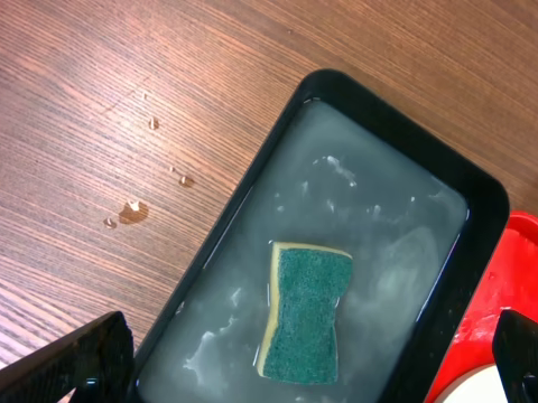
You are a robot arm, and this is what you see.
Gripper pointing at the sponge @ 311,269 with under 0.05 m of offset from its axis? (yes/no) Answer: no
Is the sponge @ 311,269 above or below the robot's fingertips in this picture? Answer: above
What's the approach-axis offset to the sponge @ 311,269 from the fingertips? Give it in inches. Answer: ~5.3 in
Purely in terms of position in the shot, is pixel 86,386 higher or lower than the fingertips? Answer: lower
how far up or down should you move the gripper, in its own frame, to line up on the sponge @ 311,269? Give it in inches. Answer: down 3.1 in
